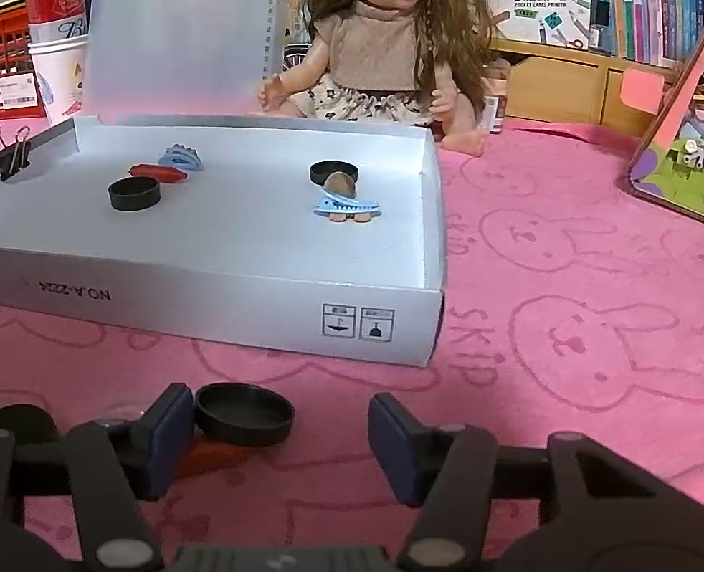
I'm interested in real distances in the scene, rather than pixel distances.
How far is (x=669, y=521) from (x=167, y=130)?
1.374 ft

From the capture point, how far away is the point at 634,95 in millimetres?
386

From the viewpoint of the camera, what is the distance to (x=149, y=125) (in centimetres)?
39.8

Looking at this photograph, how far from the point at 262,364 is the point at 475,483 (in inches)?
5.53

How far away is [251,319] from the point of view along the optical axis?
20.4 cm

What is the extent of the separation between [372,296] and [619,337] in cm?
13.0

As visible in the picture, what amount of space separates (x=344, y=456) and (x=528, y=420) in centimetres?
7.1

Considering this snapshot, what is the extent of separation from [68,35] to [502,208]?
462 millimetres

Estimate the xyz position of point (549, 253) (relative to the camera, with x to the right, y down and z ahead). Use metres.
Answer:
(0.116, -0.018, 0.298)

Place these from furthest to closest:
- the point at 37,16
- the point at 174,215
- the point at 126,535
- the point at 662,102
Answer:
the point at 37,16
the point at 662,102
the point at 174,215
the point at 126,535

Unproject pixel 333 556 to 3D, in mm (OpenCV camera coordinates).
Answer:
(-1, 31, 57)

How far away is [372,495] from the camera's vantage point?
159 mm

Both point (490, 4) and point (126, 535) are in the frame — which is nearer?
point (126, 535)

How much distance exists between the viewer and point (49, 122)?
517 mm

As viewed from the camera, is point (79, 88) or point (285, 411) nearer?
point (285, 411)

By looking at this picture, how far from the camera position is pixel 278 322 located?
0.667ft

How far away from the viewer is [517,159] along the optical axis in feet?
1.445

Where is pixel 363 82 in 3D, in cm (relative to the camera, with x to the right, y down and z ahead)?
(1.4, -18.9, 47.3)

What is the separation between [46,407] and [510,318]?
0.665 ft

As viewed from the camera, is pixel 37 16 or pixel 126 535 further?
pixel 37 16

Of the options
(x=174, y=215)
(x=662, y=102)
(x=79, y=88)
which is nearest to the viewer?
(x=174, y=215)

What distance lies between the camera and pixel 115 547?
54 mm

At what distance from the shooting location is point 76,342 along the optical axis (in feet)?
0.673
